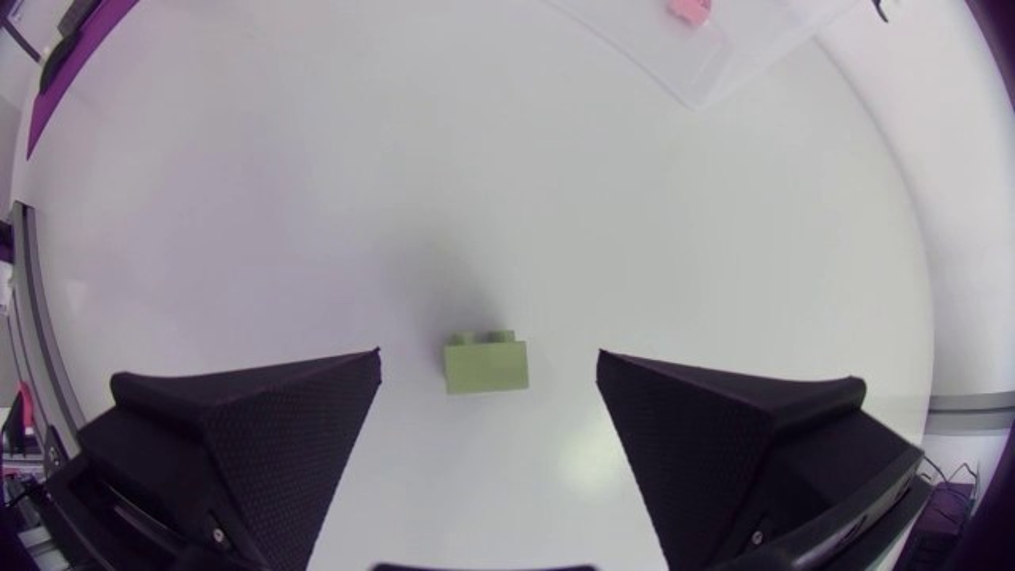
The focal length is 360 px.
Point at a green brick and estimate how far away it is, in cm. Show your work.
Location: (484, 364)
Endpoints: (444, 363), (525, 360)
Apparent size = sqrt((525 - 444)^2 + (363 - 360)^2) = 81 px
True size: about 3.0 cm
Depth = focal length * true size / apparent size = 360 * 3.0 / 81 = 13.3 cm
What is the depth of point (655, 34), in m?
0.213
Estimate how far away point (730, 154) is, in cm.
20.0
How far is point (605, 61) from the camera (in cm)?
20.0
